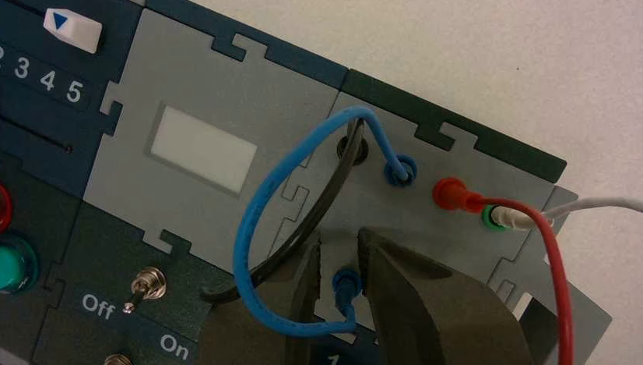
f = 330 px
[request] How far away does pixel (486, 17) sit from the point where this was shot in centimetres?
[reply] 21.3 centimetres.
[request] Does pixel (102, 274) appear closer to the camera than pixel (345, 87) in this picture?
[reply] Nope.
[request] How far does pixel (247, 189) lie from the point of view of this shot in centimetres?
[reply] 15.6 centimetres.
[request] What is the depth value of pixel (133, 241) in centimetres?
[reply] 16.6 centimetres.
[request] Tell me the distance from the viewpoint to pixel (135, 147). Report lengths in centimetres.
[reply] 16.0 centimetres.
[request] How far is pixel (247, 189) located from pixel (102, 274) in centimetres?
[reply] 9.2 centimetres.
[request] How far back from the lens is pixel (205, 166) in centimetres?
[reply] 15.7 centimetres.
